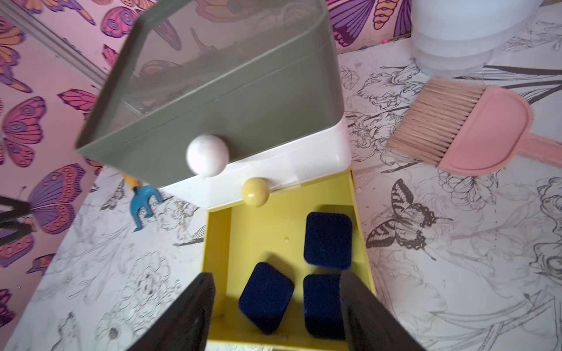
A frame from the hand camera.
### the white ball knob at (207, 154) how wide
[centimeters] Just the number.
2.9

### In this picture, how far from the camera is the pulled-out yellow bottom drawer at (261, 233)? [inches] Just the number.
11.7

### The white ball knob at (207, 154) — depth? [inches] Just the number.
5.3

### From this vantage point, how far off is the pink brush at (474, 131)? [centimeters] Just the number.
23.4

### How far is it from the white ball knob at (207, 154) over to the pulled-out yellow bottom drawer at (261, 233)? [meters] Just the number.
0.191

